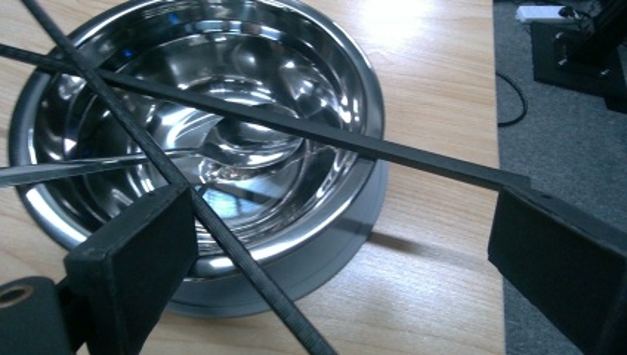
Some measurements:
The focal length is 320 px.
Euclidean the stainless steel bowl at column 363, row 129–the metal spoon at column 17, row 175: 11.5 cm
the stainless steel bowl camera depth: 12.4 cm
